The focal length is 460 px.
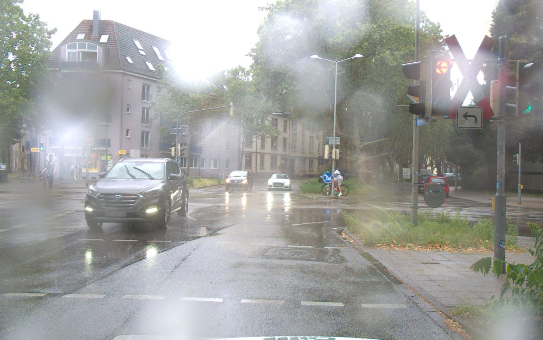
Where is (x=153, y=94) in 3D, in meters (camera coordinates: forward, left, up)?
(57.04, 15.22, 8.62)

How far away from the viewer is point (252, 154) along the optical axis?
76.2m

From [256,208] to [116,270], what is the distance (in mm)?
6533

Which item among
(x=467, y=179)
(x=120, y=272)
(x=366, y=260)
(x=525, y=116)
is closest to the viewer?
(x=525, y=116)

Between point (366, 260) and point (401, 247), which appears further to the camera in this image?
point (401, 247)

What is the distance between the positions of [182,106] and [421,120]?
56823 mm

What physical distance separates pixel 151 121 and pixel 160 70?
608 cm

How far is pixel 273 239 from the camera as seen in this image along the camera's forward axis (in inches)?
382

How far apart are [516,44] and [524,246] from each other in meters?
4.74

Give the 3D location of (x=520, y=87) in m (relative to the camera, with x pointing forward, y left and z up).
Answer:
(6.82, -3.65, 1.13)

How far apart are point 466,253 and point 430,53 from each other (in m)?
3.75

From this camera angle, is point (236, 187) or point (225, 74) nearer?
point (236, 187)

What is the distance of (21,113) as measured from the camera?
33.1m

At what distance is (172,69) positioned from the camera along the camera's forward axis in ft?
178

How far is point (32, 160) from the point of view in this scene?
6292 cm

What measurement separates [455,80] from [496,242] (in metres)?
4.14

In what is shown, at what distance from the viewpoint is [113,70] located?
52.4 meters

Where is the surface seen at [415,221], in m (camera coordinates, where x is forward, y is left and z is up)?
(11.23, -3.43, -1.26)

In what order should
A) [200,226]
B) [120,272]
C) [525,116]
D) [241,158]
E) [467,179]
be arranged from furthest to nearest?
[241,158]
[467,179]
[200,226]
[120,272]
[525,116]

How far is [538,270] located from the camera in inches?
286

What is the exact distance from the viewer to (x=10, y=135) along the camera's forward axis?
5735cm

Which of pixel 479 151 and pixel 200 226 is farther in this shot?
pixel 479 151

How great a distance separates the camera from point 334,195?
29.8 metres
